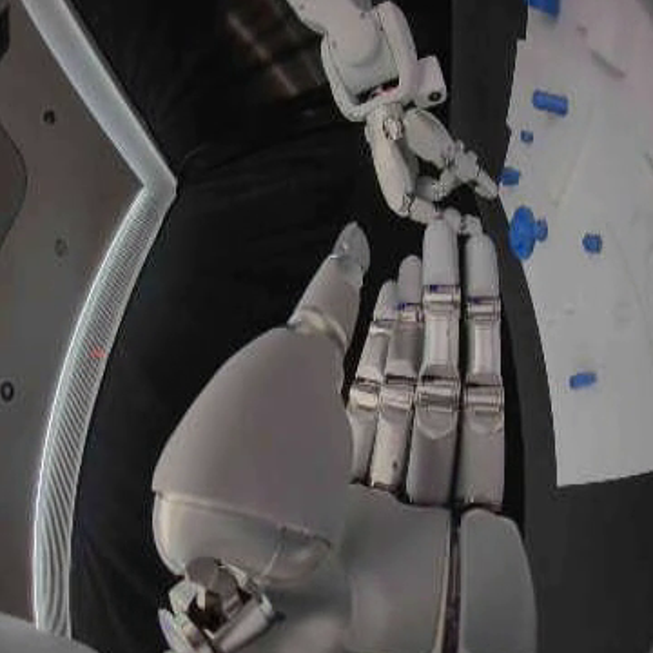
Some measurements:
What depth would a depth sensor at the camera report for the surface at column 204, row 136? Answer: ~123.4 cm
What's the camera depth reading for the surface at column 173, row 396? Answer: ~83.9 cm
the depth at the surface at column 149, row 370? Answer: ~90.2 cm
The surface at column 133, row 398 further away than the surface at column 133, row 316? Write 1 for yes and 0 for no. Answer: 0
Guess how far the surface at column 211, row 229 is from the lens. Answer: ~114.3 cm
